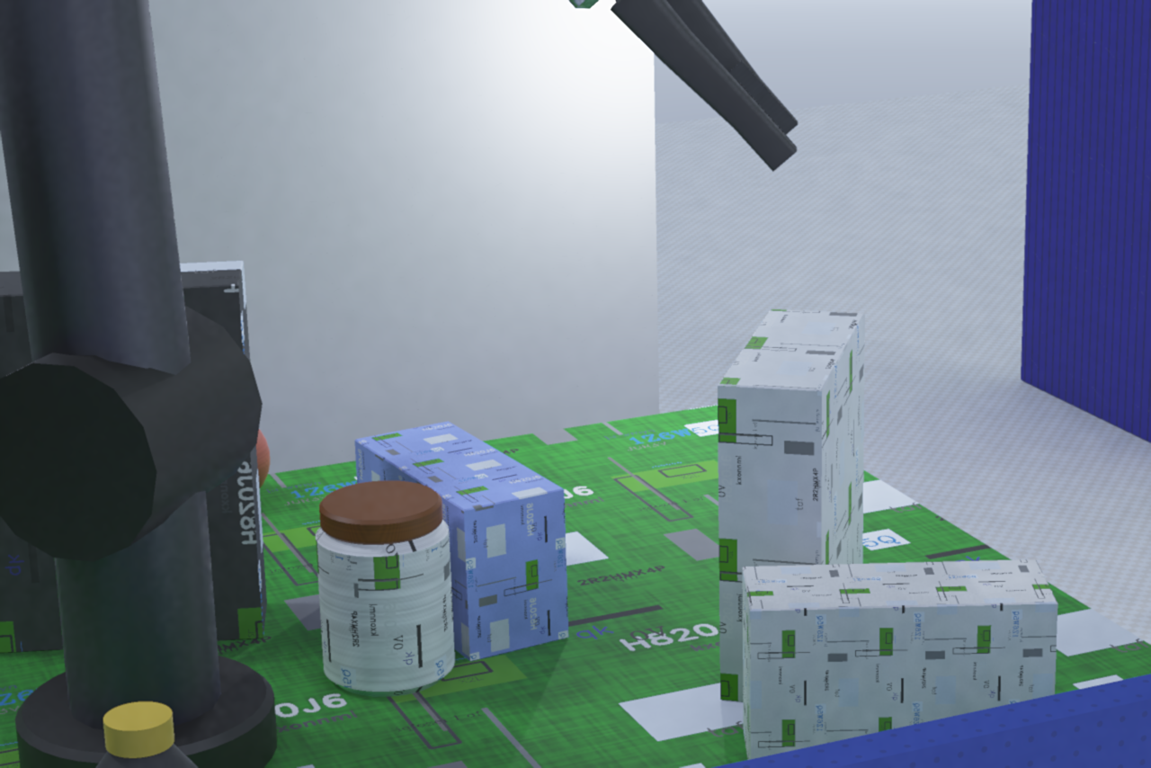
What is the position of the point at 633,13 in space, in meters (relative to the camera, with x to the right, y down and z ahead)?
(0.025, -0.159, 1.031)

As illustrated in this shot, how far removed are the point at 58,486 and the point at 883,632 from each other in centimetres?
43.1

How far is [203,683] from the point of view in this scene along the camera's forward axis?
129.3cm

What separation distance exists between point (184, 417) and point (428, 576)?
210mm

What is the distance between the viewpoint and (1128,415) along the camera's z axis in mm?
3893

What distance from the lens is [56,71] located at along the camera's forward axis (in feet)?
3.857

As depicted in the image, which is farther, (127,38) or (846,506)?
(846,506)

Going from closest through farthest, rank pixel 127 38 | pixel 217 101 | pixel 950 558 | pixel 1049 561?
pixel 127 38
pixel 950 558
pixel 217 101
pixel 1049 561

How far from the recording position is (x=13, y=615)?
1.462 m

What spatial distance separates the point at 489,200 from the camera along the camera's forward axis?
200.3 centimetres

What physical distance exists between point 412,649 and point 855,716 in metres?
0.268

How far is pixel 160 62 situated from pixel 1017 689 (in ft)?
3.003

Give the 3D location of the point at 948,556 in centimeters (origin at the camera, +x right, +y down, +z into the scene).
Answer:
(24.5, 11.3, 158.1)

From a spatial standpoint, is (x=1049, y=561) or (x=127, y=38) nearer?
(x=127, y=38)

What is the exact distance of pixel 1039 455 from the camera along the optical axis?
3812mm

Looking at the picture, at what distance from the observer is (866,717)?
4.160ft

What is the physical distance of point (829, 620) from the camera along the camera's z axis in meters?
1.252
